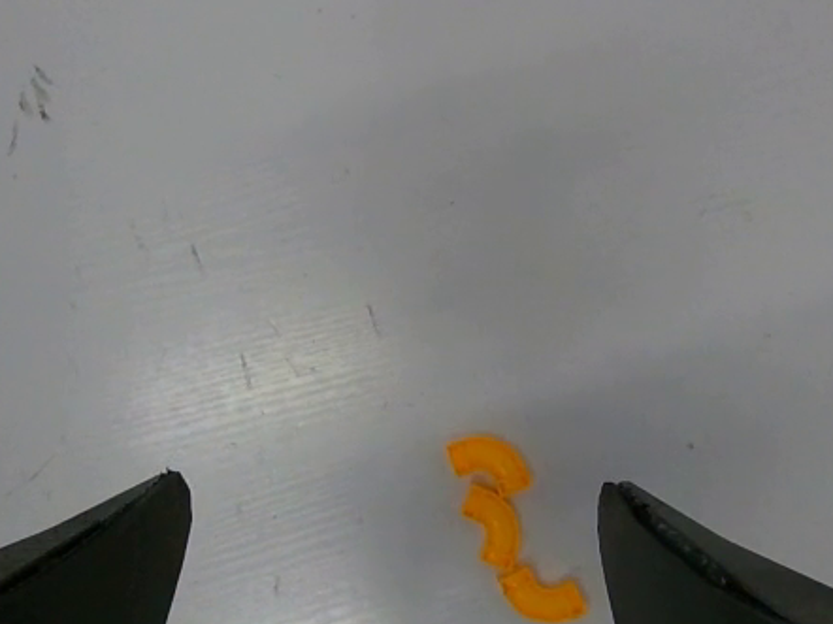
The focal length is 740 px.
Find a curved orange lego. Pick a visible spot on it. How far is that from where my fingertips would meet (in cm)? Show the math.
Where the fingertips would meet: pixel (391, 492), depth ≈ 14.9 cm
Curved orange lego: pixel (485, 455), depth ≈ 34.2 cm
Ahead = object depth − fingertip depth = 34.2 − 14.9 = 19.3 cm
Right of the fingertips ≈ 3.5 cm
Down from the fingertips ≈ 0.6 cm
Straight-line distance = √(ahead² + right² + down²) = √(19.3² + 3.5² + 0.6²) = 19.6 cm
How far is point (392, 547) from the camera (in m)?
0.347
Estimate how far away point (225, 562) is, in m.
0.346
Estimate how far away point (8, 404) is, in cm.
34.3
